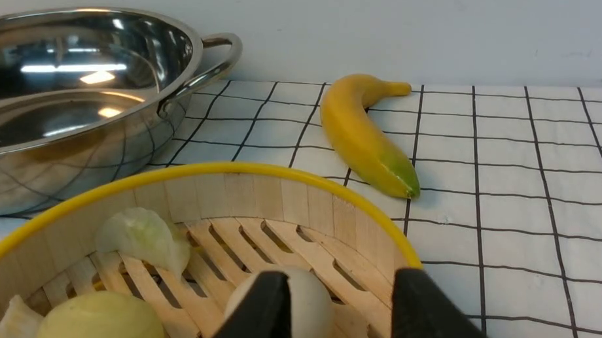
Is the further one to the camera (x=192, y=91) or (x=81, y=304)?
(x=192, y=91)

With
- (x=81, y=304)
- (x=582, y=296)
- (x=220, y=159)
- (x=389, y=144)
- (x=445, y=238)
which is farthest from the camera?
(x=220, y=159)

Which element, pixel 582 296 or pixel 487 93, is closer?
pixel 582 296

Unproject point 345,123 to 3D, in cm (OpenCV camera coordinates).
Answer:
(3.5, -3.6, 46.7)

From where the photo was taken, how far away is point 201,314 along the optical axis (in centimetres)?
31.0

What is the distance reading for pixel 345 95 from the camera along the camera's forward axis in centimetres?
50.8

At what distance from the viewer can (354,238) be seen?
33.9cm

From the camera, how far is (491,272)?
1.172 ft

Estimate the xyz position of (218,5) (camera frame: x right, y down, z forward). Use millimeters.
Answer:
(-79, -157, 569)

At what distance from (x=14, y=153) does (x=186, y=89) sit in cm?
12.5

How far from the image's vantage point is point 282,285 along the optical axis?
108mm

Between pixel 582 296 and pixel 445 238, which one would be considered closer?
pixel 582 296

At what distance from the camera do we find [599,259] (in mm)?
360

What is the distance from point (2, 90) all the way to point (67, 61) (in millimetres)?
65

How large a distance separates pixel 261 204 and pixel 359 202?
7.0 centimetres

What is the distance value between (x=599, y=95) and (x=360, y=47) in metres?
0.227

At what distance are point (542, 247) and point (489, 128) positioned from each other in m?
0.159

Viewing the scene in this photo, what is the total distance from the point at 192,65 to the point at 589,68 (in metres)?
0.367

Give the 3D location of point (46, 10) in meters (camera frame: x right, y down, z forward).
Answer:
(-0.238, -0.149, 0.564)

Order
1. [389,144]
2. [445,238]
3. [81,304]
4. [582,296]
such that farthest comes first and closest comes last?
[389,144], [445,238], [582,296], [81,304]

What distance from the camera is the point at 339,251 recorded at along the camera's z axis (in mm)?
344

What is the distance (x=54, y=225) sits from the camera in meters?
0.329

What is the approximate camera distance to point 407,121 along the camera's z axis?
52.5 cm
